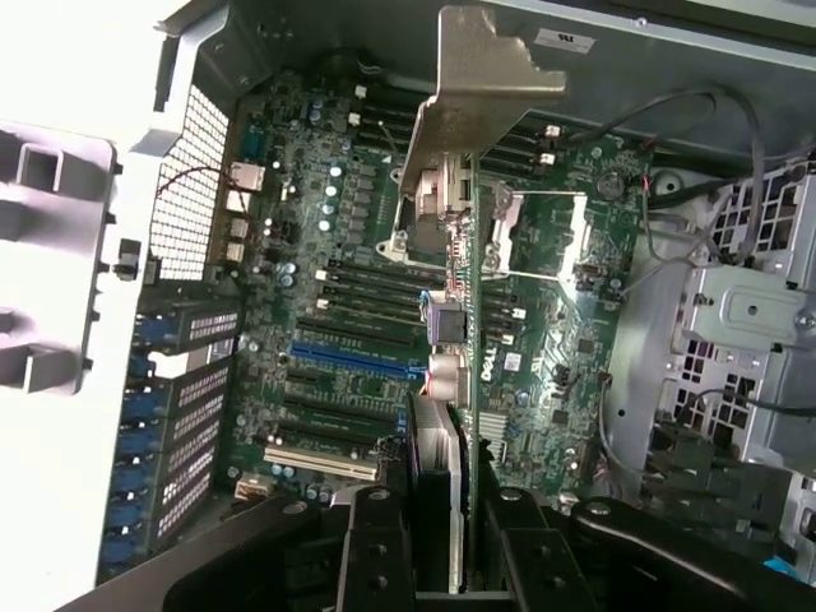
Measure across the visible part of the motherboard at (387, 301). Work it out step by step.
True size ≈ 30.0 cm
Opposite edges: (223, 277), (613, 335)
Apparent size = √((613 − 223)² + (335 − 277)²) = 394 px
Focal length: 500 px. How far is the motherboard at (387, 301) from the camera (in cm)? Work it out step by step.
Depth = focal length × true size / apparent size = 500 × 30.0 / 394 = 38.1 cm
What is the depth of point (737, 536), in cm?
31.7
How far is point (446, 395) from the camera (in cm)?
14.6
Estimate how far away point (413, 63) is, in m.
0.341
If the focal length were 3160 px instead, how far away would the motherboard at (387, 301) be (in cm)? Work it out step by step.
Depth = focal length × true size / apparent size = 3160 × 30.0 / 394 = 240.6 cm
